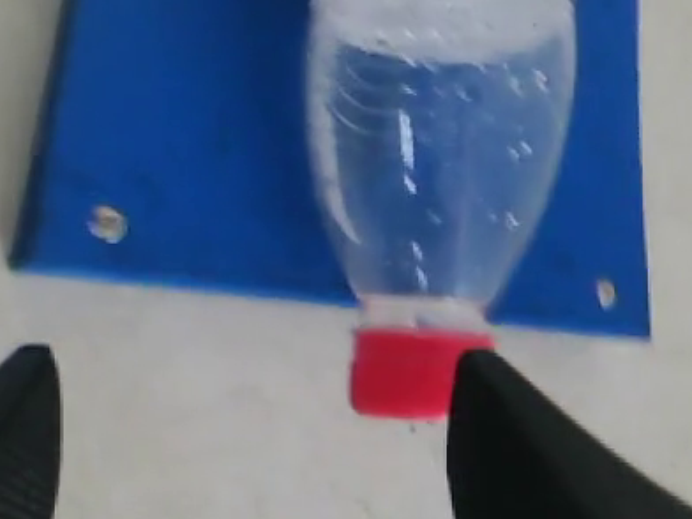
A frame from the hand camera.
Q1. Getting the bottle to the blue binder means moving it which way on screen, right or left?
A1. left

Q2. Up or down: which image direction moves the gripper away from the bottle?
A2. down

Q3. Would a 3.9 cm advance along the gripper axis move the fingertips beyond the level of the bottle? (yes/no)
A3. no

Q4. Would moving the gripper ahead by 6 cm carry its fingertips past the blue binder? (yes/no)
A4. no

